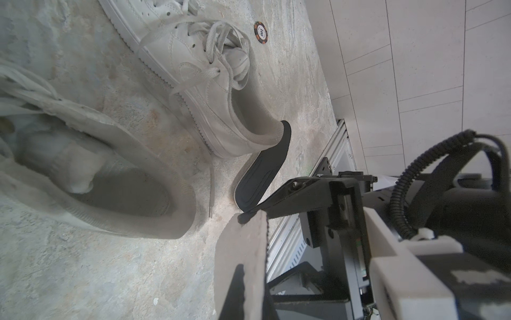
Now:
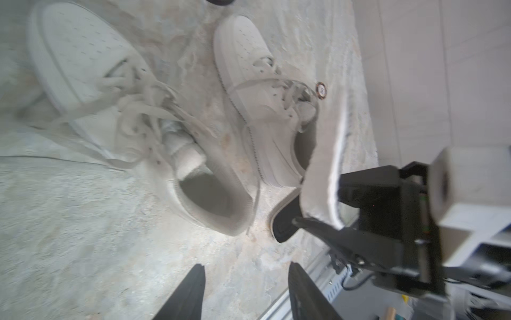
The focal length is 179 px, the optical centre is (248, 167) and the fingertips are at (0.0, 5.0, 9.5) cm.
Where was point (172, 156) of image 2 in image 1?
[50, 166]
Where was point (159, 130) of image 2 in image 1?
[7, 135]
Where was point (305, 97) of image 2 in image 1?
[234, 42]
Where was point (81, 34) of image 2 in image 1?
out of view
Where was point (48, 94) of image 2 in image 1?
out of view
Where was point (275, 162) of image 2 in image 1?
[219, 131]
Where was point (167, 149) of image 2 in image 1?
[35, 160]
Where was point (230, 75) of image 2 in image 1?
[128, 26]
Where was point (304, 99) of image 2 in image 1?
[234, 45]
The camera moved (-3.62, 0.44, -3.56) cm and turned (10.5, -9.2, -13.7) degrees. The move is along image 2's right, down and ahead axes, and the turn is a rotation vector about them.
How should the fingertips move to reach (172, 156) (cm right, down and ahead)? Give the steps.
Match in image 1: (50, 166)
Lens distortion: small
Without the rotation = (50, 166) rotated by (-10.5, 9.2, 13.7) degrees = (107, 159)
Parallax in x = 107 - 172 = -65 px
Pixels from centre = 107 - 248 = -141 px
Depth = (focal length * move right - pixels from centre * move ahead) / parallax = (179 * (-3.62) - (-141) * (-3.56)) / (-65) = (-647.98 - 501.96) / (-65) = -1149.94 / (-65) = 17.7 cm
Right of the camera = (x - centre x) * depth / focal length = (172 - 248) * 17.7 / 179 = -7.5 cm
Down from the camera = (y - centre y) * depth / focal length = (156 - 167) * 17.7 / 179 = -1.1 cm
From the fingertips = (right, down, depth) - fingertips = (-7.5, -1.1, 17.7) - (0.0, 5.0, 9.5) = (-7.5, -6.1, 8.2) cm
Between the fingers? no
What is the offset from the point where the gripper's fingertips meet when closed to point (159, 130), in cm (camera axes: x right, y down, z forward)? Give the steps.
Match in image 1: (7, 135)
Lens distortion: small
Without the rotation = (7, 135) rotated by (-10.5, 9.2, 13.7) degrees = (88, 128)
Parallax in x = 88 - 159 = -71 px
Pixels from centre = 88 - 248 = -160 px
Depth = (focal length * move right - pixels from centre * move ahead) / parallax = (179 * (-3.62) - (-160) * (-3.56)) / (-71) = (-647.98 - 569.6) / (-71) = -1217.58 / (-71) = 17.1 cm
Right of the camera ~ -8.5 cm
Down from the camera ~ -3.4 cm
From the fingertips = (right, down, depth) - fingertips = (-8.5, -3.4, 17.1) - (0.0, 5.0, 9.5) = (-8.5, -8.4, 7.6) cm
Between the fingers? no
